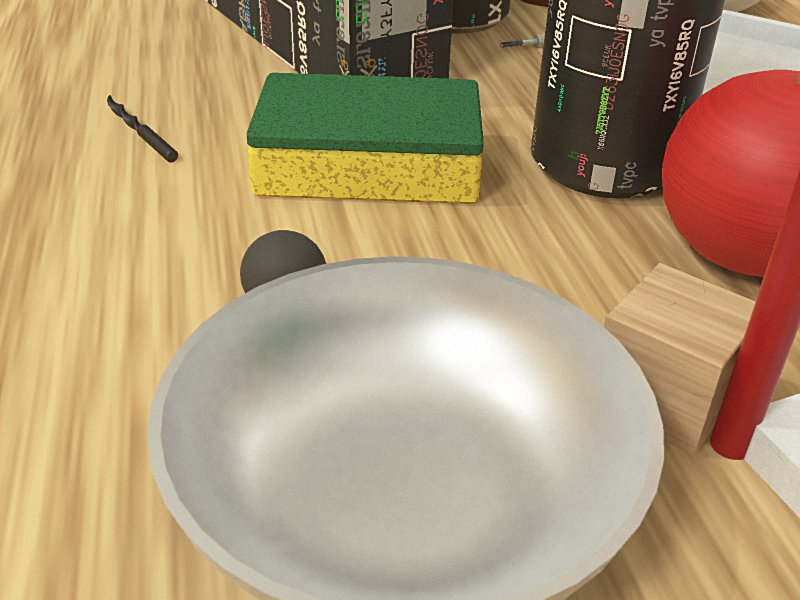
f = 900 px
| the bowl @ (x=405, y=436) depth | 24.6 centimeters |
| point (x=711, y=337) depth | 23.7 centimeters |
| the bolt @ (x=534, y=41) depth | 47.7 centimeters |
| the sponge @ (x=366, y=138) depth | 33.5 centimeters |
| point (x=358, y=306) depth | 26.4 centimeters |
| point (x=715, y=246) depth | 29.7 centimeters |
